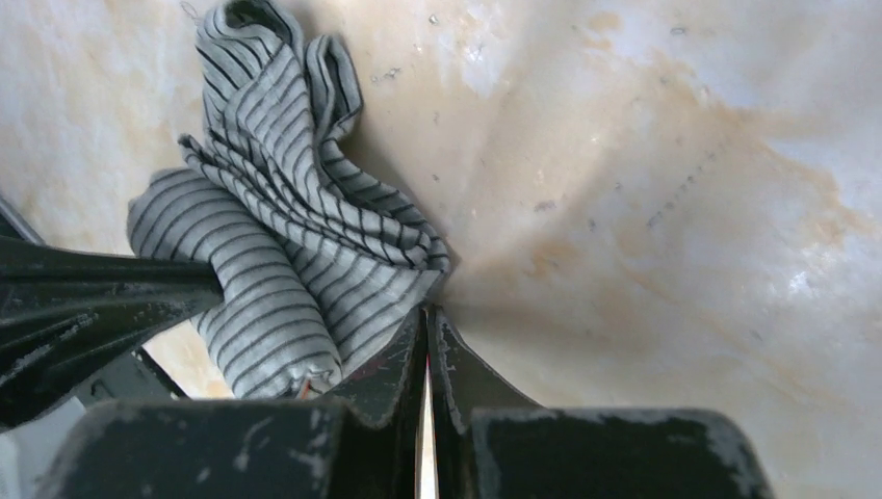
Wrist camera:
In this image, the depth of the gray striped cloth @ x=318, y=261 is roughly 15.4 centimetres.
